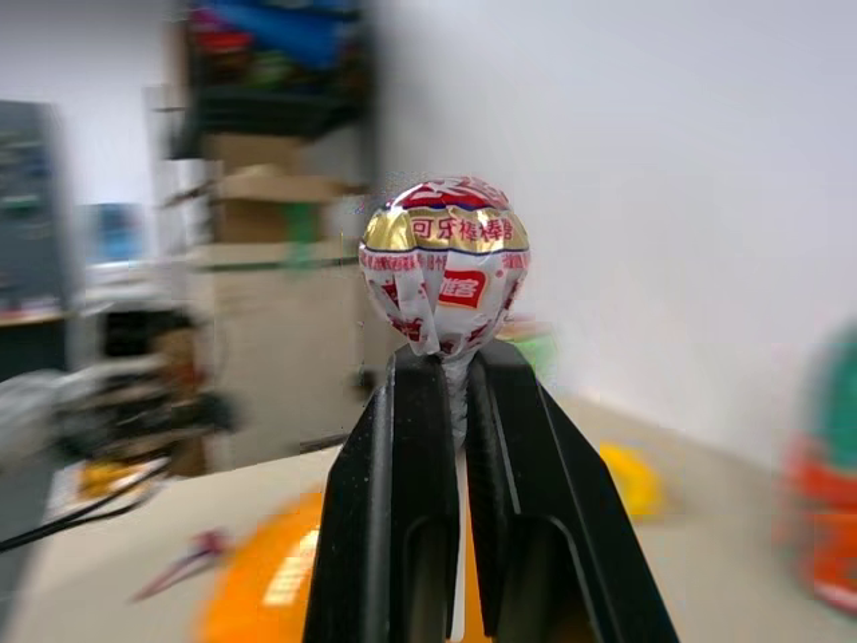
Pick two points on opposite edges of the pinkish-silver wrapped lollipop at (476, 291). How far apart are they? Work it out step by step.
Physical size ≈ 2.3 cm
Opposite edges: (402, 336), (529, 261)
Apparent size = √((529 − 402)² + (336 − 261)²) = 147 px
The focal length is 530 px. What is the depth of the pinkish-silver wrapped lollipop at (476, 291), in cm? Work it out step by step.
Distance from the camera = focal length × physical size / apparent size = 530 × 2.3 / 147 = 8.3 cm
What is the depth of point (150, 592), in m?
0.461
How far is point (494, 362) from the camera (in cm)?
7.9
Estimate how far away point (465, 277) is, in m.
0.078
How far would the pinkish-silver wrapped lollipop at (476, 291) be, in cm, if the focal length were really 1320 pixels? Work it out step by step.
Distance from the camera = focal length × physical size / apparent size = 1320 × 2.3 / 147 = 20.7 cm
